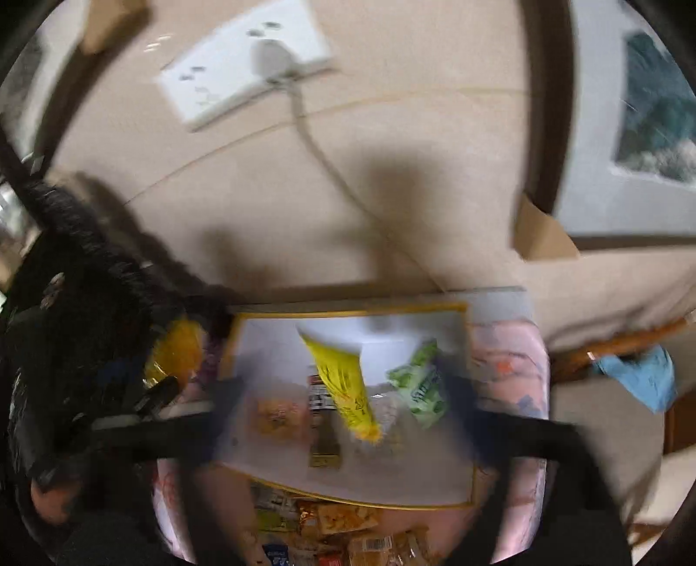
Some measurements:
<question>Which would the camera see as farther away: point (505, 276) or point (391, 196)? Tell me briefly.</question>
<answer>Point (505, 276) sits farther back.</answer>
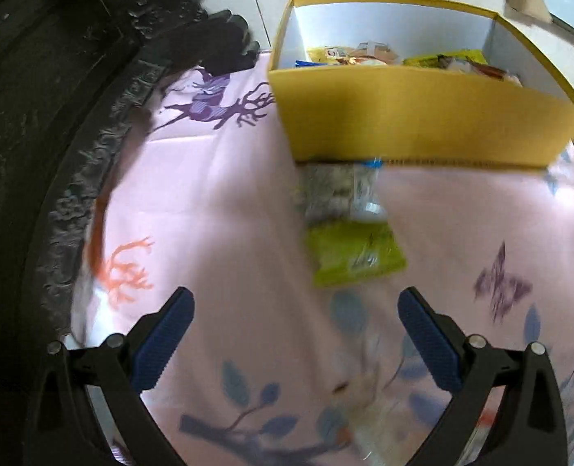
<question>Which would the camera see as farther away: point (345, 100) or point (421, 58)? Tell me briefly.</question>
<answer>Point (421, 58) sits farther back.</answer>
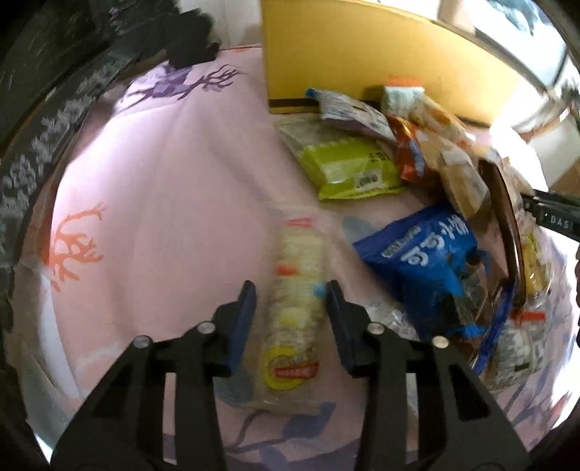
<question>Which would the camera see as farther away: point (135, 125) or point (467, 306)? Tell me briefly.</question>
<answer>Point (135, 125) sits farther back.</answer>
